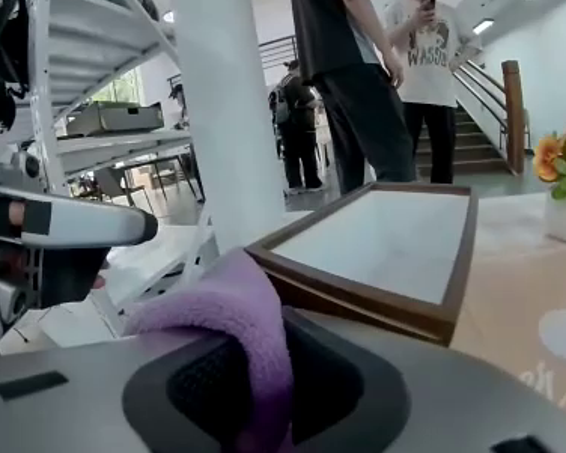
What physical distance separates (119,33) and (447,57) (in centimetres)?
156.8

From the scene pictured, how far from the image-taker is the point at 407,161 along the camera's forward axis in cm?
83.2

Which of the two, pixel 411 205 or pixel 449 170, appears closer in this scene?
pixel 411 205

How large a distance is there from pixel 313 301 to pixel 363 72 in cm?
89.3

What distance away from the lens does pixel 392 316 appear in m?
0.093

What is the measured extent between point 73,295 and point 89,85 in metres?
1.350

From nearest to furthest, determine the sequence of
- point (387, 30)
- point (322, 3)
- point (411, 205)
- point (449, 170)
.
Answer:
point (411, 205) → point (322, 3) → point (387, 30) → point (449, 170)

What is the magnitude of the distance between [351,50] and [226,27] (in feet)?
1.523

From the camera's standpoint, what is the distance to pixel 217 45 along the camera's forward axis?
0.559 m

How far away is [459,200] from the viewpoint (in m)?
0.200

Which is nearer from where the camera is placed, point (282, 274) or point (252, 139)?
point (282, 274)

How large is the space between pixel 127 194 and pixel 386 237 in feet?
9.088

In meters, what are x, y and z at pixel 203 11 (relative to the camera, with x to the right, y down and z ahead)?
(-0.250, -0.677, 0.513)

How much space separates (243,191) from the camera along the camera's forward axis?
0.723m

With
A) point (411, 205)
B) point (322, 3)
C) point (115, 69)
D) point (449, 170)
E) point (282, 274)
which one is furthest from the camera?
point (449, 170)

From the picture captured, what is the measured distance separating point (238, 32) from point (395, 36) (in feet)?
2.968

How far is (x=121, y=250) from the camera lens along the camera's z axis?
826mm

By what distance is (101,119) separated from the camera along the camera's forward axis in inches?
16.04

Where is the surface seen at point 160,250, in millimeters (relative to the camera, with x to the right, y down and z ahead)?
(-463, 99, 802)

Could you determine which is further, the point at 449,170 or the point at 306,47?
the point at 449,170

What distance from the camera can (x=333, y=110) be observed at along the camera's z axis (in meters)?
0.913

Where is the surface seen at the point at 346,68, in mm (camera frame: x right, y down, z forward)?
(247, -588, 721)

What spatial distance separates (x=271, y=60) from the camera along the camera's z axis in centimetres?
513.0
